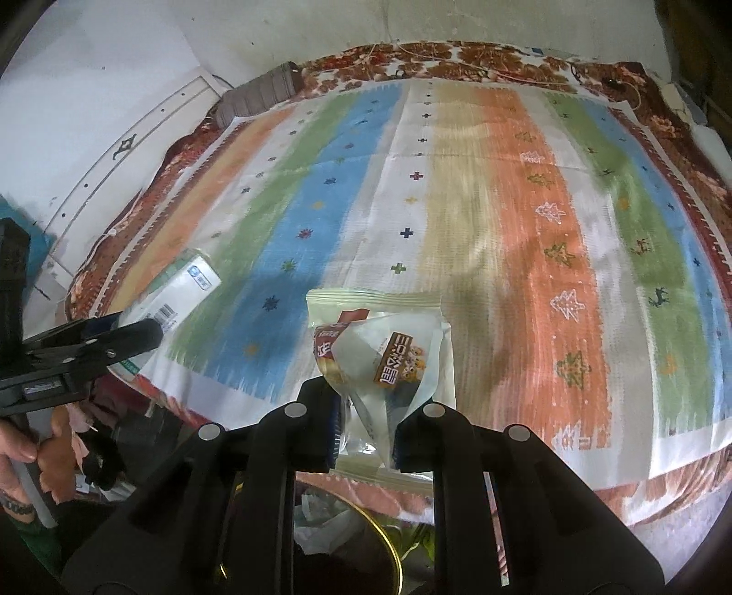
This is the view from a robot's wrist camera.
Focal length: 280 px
estimated 3D distance, pixel x=195, y=95 to pixel x=572, y=123 (centimeters) = 153.0
Distance (pixel x=250, y=327, pixel x=223, y=80) (centimeters) = 148.3
pixel x=246, y=302 camera distance (centimeters) = 34.7
